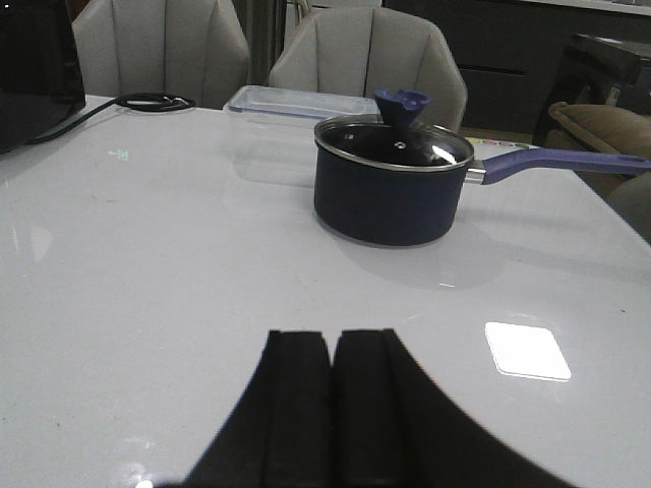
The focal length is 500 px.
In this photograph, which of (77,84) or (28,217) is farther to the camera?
(77,84)

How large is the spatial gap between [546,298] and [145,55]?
1370mm

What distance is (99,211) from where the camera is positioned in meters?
0.529

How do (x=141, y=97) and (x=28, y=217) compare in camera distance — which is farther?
(x=141, y=97)

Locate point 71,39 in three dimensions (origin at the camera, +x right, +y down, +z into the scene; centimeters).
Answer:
(-37.0, -28.6, 74.8)

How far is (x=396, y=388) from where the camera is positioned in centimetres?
9.3

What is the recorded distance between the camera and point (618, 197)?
732mm

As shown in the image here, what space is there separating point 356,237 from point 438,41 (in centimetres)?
93.3

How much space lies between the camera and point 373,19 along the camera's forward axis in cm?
131.5

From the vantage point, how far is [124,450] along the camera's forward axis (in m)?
0.284

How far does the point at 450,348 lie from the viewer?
0.390 m

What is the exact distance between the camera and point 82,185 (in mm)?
579

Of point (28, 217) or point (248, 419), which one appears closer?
point (248, 419)

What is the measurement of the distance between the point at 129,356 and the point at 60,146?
0.441 metres

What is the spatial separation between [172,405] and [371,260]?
0.244 m

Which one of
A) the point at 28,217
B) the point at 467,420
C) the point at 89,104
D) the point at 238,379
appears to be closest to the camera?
the point at 467,420

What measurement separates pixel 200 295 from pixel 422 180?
23.2 cm

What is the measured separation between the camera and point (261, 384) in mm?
94

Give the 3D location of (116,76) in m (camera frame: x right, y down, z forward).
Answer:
(-0.599, -0.453, 1.471)

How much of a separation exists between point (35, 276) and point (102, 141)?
1.128ft

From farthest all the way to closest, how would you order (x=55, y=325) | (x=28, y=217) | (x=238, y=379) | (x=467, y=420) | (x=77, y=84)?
(x=77, y=84) → (x=28, y=217) → (x=55, y=325) → (x=238, y=379) → (x=467, y=420)

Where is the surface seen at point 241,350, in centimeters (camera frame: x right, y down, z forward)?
(-5.8, 8.6, 36.4)

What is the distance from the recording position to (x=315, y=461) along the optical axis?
76 mm
